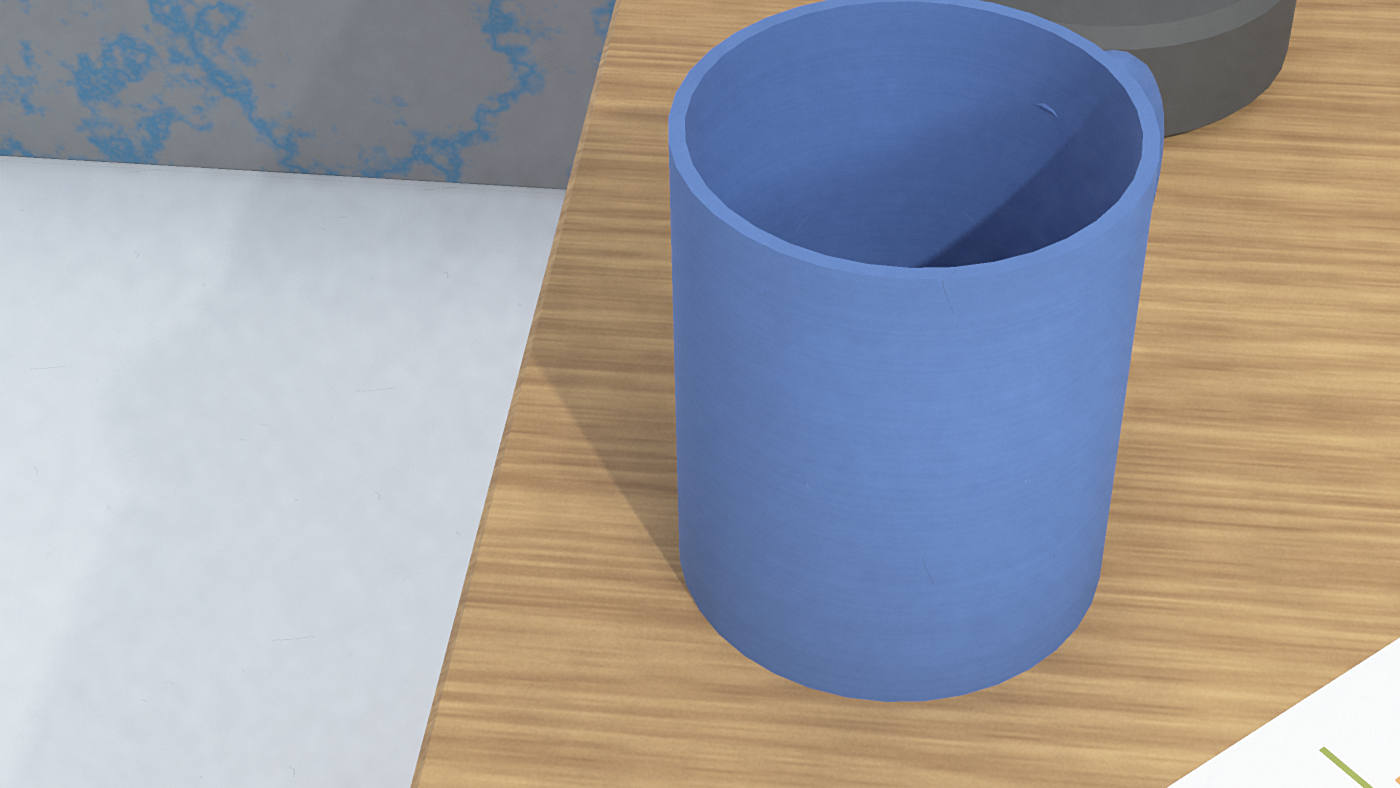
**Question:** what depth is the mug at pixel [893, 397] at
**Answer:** 412 millimetres

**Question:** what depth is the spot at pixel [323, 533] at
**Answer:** 1514 millimetres

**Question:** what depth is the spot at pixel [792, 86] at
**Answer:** 463 millimetres

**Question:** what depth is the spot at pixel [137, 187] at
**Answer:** 1789 millimetres

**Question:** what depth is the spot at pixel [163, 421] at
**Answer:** 1594 millimetres

